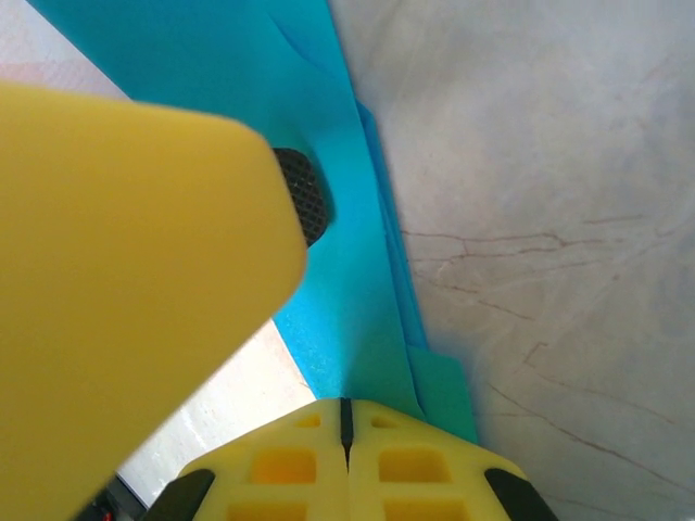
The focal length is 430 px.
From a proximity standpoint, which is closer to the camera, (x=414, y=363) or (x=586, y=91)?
(x=586, y=91)

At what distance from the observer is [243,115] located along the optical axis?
3.15 inches

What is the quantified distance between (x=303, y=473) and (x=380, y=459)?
14 mm

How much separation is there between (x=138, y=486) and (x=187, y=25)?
31.4 cm

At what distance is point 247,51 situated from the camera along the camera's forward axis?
74 millimetres

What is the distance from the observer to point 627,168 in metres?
0.046

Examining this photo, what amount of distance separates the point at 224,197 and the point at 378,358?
55 millimetres

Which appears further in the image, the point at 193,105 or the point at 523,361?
the point at 193,105

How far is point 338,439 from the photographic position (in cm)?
7.2

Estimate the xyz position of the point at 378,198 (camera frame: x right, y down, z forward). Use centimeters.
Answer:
(0.6, -1.0, 6.7)

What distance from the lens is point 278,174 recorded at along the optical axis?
3.7cm

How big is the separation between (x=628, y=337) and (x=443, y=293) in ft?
0.082

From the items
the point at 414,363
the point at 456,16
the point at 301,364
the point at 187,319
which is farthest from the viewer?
the point at 301,364

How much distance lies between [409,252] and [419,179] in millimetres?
12

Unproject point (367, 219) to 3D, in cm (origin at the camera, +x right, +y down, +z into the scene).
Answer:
(0.4, -0.7, 7.0)

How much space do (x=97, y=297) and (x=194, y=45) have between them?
0.071 metres

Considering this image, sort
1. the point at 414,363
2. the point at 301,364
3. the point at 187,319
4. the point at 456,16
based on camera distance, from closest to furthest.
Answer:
the point at 187,319
the point at 456,16
the point at 414,363
the point at 301,364

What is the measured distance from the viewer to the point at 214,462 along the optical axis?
0.065 meters

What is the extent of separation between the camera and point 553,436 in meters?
0.063

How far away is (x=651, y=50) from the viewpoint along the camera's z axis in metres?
0.041

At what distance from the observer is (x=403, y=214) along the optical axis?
0.067 meters

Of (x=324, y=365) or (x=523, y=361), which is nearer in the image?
(x=523, y=361)

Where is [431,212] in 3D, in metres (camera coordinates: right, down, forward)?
(0.013, -0.007, 0.064)
